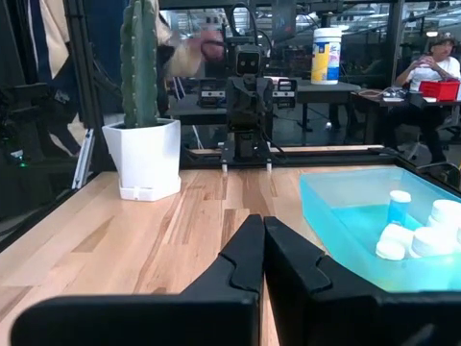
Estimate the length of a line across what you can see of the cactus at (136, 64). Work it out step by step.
Actual size ~ 6.2 cm
Endpoints: (121, 64), (156, 64)
Size in pixels = 156 - 121 = 35 px
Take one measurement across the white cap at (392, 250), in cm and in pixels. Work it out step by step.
Actual size ~ 2.9 cm
Endpoints: (376, 250), (404, 250)
Size in pixels = 404 - 376 = 28 px
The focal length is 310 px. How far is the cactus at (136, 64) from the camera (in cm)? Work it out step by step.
Depth = focal length * actual size / size in pixels = 310 * 6.2 / 35 = 54.9 cm
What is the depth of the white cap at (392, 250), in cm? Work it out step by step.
Depth = focal length * actual size / size in pixels = 310 * 2.9 / 28 = 32.1 cm
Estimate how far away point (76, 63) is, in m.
0.686
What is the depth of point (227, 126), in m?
0.773
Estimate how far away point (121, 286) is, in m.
0.375
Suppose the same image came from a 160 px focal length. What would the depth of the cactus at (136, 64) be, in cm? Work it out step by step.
Depth = focal length * actual size / size in pixels = 160 * 6.2 / 35 = 28.3 cm
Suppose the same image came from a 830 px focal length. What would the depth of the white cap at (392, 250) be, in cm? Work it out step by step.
Depth = focal length * actual size / size in pixels = 830 * 2.9 / 28 = 86.0 cm
